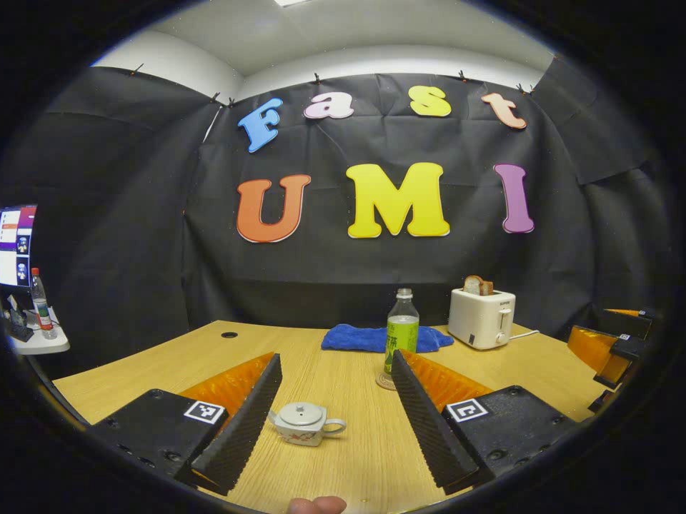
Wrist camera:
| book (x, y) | Not visible |
| wooden table (x, y) | (335, 371) |
